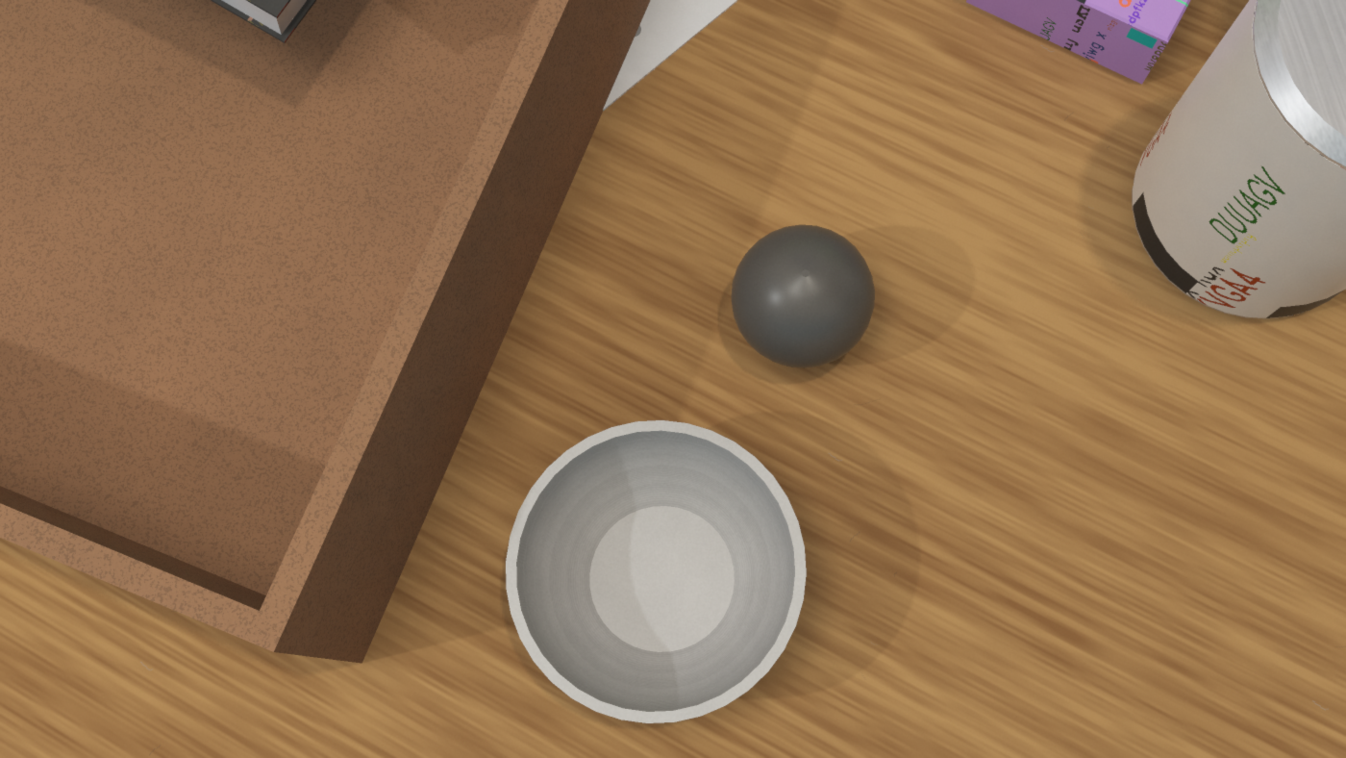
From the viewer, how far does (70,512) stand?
403 millimetres

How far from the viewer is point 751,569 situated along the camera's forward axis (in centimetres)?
38.2

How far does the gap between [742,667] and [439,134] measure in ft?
0.654

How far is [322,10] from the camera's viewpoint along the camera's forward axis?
442mm

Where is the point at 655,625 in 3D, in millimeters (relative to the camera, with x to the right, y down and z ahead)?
(-5, 73, 383)

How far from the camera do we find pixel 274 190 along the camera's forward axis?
426mm

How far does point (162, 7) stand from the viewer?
446 millimetres

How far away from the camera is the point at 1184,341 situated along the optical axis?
39.9 cm

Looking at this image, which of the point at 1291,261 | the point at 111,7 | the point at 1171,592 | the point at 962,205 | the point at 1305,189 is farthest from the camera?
the point at 111,7

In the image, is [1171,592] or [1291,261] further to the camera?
[1171,592]

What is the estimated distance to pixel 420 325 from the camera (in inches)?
13.21

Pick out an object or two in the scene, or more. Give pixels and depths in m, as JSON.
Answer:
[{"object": "bowl", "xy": [656, 571], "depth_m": 0.387}]

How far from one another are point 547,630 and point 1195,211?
21.8cm

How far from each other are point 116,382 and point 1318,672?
37.5 centimetres

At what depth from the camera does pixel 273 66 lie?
1.436ft

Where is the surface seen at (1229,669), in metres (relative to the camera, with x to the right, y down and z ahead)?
(0.161, 0.084, 0.375)

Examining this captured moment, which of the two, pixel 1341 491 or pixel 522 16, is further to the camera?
pixel 522 16

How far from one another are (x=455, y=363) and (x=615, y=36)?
0.396 ft
